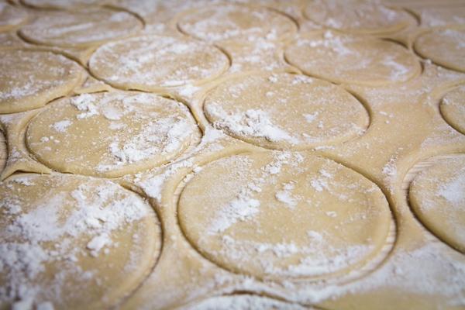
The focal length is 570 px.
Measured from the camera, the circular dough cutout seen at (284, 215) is 22.3 cm away.
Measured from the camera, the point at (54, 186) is 23.5 cm away.
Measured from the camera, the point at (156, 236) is 21.7 cm away.
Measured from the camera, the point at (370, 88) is 29.6 cm away.
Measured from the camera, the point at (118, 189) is 23.4 cm away.
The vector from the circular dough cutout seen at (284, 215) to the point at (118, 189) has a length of 6.9 cm.
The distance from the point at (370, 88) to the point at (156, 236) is 14.4 cm.
